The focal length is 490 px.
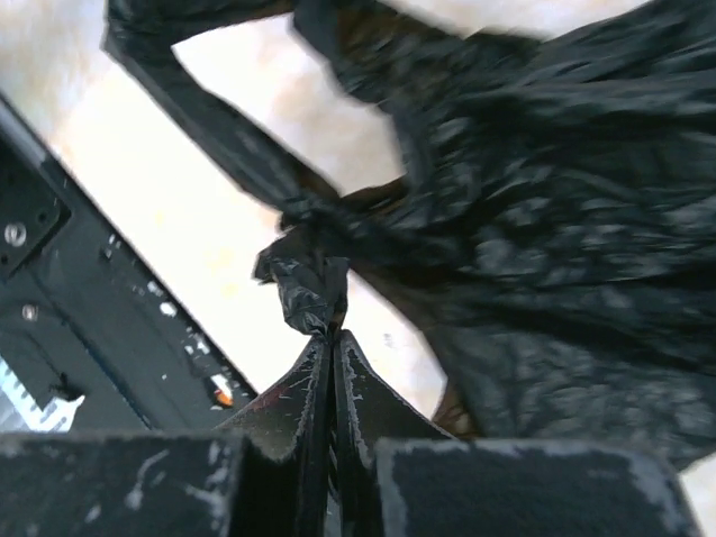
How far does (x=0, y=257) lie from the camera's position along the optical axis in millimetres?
325

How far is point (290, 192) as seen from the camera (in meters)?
0.176

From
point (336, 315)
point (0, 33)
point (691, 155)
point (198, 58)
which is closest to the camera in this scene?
point (336, 315)

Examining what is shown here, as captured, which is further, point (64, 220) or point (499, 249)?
point (64, 220)

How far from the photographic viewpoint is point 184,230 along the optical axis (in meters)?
0.311

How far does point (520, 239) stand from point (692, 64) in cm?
11.7

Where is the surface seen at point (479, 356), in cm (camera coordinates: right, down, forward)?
(6.3, 4.6, 25.3)

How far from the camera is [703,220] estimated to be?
23.2 centimetres

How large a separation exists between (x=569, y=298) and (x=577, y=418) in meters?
0.059

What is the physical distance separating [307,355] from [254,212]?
20.1cm

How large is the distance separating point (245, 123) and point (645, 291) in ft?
0.672

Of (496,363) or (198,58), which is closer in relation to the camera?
(496,363)

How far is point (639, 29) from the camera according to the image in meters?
0.248

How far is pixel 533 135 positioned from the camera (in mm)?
240

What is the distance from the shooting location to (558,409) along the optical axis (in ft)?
0.793

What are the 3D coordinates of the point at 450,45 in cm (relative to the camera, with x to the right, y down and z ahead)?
(5.0, -12.1, 26.5)

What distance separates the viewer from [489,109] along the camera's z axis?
0.787 ft

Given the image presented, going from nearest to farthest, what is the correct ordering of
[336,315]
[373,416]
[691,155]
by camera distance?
[373,416] < [336,315] < [691,155]

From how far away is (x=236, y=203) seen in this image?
306mm

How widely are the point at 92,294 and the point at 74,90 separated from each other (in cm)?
14.8

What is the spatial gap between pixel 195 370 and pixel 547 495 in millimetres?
295

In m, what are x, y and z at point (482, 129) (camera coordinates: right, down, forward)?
(0.061, -0.068, 0.241)

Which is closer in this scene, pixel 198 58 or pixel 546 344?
pixel 546 344
